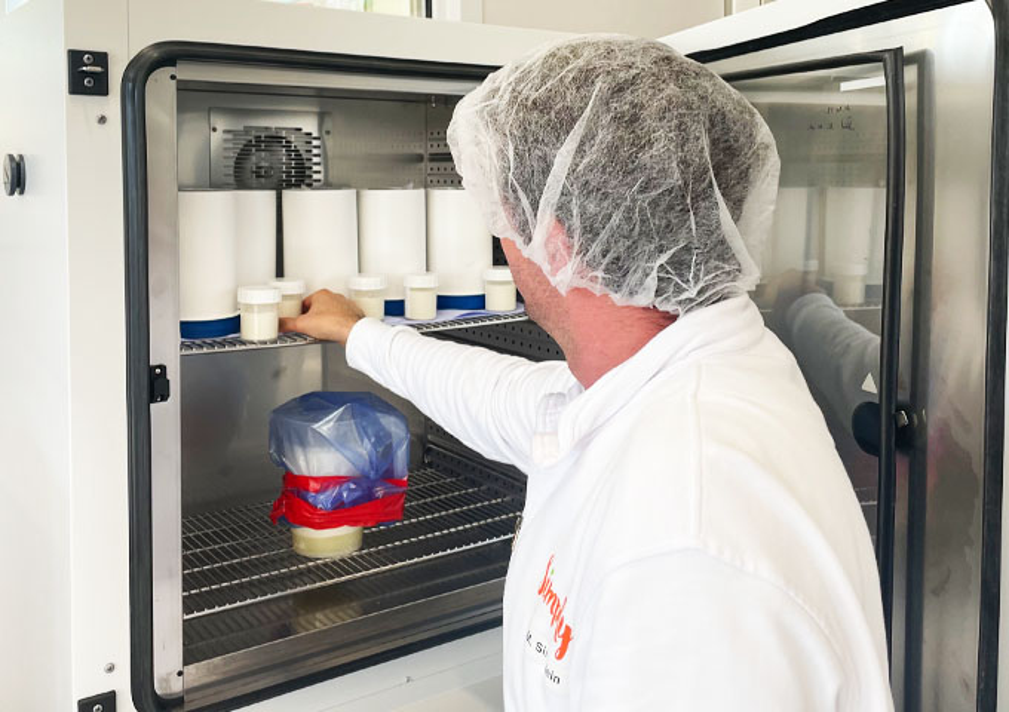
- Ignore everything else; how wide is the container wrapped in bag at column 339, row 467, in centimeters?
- Around 18.1 centimeters across.
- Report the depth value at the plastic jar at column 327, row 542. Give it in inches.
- Its depth is about 84.5 inches.
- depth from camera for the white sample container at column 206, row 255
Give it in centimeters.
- Close to 190.6 centimeters.
